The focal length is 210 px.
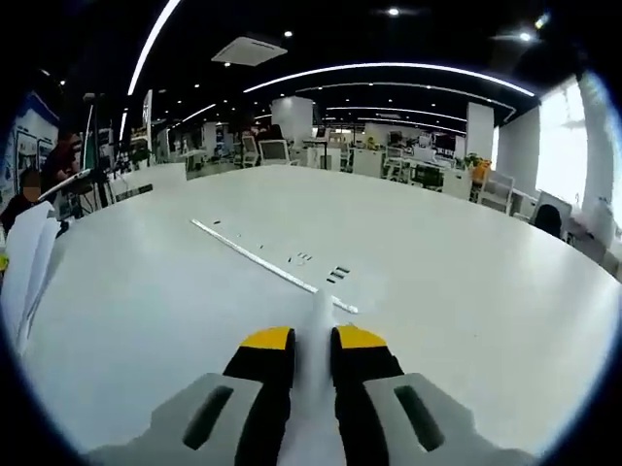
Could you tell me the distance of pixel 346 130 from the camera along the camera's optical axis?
481.2 centimetres

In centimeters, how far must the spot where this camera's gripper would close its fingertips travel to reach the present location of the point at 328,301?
2.0

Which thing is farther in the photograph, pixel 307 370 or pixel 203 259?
pixel 203 259

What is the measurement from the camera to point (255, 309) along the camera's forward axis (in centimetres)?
14.3

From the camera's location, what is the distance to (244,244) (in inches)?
9.11

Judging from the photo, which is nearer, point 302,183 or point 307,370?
point 307,370

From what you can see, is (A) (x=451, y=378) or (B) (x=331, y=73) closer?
(A) (x=451, y=378)

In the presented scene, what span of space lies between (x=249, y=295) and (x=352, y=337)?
0.311 ft

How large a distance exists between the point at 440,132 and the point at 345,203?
5657 mm

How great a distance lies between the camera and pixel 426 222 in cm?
31.6

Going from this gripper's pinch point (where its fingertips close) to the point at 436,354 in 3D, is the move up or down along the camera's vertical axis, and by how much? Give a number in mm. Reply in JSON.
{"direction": "down", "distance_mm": 24}

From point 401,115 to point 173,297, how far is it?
587.6 cm

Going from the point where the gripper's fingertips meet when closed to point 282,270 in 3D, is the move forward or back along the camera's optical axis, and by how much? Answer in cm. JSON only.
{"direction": "forward", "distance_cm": 6.0}

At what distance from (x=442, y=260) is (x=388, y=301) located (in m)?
0.110

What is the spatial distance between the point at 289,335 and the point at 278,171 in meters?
0.732

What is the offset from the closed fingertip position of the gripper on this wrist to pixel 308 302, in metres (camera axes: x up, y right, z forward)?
(0.004, -0.014, 0.024)

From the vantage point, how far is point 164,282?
15.8 centimetres

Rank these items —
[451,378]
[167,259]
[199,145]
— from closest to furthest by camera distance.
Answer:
[451,378] < [167,259] < [199,145]

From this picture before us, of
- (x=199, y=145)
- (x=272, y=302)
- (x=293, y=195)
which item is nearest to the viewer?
(x=272, y=302)

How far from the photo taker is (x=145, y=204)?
39.7 cm

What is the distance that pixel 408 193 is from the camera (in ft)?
1.665

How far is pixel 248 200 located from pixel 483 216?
57.2 centimetres

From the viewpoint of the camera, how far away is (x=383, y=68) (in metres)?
3.128

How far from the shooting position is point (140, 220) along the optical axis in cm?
29.7

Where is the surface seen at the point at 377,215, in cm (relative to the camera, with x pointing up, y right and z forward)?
(3.6, 11.2, 33.7)

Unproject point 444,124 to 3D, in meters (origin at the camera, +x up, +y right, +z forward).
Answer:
(2.939, 3.496, 3.959)

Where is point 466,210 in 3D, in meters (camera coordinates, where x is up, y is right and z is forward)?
(0.067, 0.402, 0.416)
